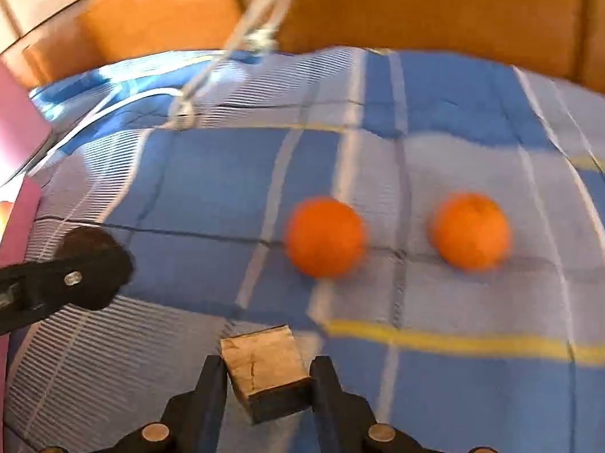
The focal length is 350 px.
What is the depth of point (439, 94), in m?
0.242
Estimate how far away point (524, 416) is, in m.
0.109
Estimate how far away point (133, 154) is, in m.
0.273
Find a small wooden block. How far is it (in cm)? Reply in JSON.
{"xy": [267, 370], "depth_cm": 11.2}
